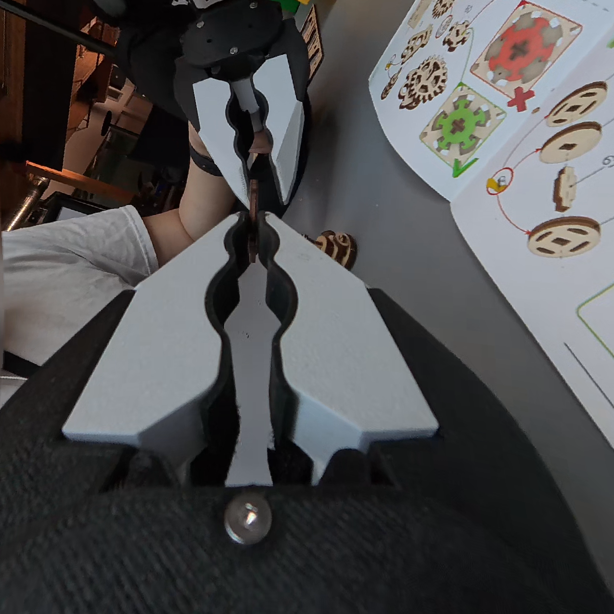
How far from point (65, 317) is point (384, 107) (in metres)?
0.351

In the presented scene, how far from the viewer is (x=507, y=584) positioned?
0.054m

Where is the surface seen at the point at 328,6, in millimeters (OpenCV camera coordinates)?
(25, -340, 395)

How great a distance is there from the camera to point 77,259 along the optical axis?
1.374ft

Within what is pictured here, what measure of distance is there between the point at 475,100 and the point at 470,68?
0.045ft

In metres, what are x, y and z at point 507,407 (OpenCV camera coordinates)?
(0.055, 0.026, 0.124)

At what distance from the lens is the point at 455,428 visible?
0.239ft

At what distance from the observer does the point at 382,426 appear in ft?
0.234

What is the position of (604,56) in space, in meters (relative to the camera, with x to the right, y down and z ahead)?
(0.084, -0.073, 0.113)

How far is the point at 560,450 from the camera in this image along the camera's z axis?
110mm

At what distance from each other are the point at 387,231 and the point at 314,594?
16.5cm

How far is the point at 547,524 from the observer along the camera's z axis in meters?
0.063

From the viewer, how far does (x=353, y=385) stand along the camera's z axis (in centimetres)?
7.7

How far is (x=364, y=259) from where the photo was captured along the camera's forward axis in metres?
0.207

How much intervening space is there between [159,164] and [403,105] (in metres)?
1.299

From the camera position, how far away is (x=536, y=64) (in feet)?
0.424
